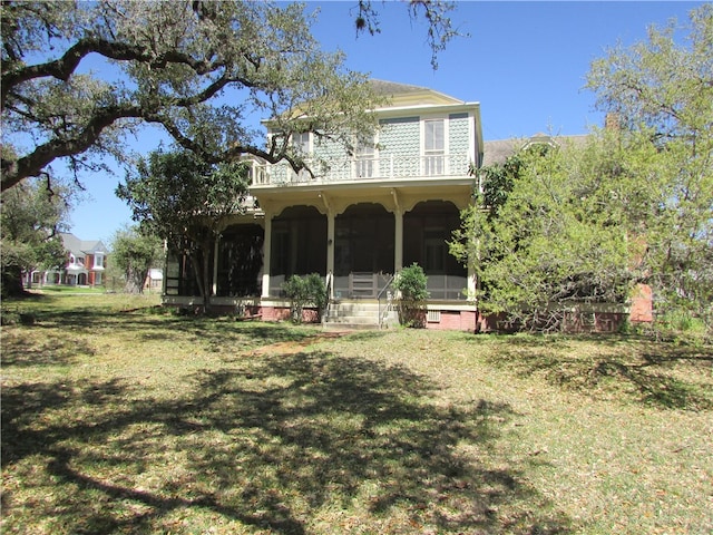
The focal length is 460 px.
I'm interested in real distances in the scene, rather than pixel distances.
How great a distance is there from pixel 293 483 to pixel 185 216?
13.7m

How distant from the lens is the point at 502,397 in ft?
23.2

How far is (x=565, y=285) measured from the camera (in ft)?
26.2

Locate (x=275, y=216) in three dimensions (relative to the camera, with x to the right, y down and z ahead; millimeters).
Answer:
(-3106, -1950, 17828)

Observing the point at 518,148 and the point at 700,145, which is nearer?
the point at 700,145

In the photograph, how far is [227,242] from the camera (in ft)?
63.3

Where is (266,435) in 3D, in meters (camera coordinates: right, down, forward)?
(-1.00, 1.86, 5.14)

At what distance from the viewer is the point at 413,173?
16094mm

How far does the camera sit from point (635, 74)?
445 inches

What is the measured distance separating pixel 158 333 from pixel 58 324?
10.7 ft

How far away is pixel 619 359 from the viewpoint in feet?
31.1

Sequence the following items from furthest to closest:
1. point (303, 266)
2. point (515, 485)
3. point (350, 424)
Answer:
point (303, 266) > point (350, 424) > point (515, 485)

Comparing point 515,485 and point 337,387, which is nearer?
point 515,485

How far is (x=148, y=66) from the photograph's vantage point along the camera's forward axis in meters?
10.2

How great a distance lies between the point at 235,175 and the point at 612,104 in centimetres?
1170

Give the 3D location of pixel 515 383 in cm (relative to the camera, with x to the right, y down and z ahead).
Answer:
(270, 198, 787)

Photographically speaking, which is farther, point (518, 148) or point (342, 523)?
point (518, 148)

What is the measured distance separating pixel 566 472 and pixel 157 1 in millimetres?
10497

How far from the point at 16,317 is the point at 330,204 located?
32.6 ft

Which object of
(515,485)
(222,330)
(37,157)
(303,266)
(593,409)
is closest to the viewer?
(515,485)

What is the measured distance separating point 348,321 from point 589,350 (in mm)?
7199

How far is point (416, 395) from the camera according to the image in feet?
22.6

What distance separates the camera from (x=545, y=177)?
809cm
